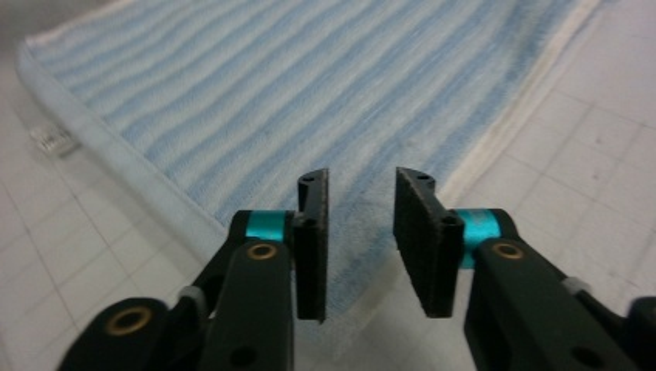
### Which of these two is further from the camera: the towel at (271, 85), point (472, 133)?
the towel at (271, 85)

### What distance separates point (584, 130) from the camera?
about 14.3 cm

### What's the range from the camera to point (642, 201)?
about 12.4 cm

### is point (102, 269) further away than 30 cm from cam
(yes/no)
no

